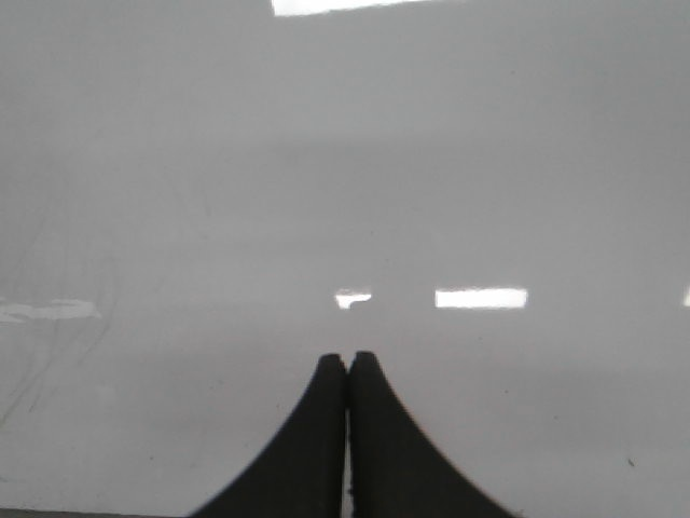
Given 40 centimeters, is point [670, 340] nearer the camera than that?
yes
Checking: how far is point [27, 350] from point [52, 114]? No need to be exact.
My estimate is 9 centimeters.
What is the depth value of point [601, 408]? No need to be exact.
It's 18 centimeters away.
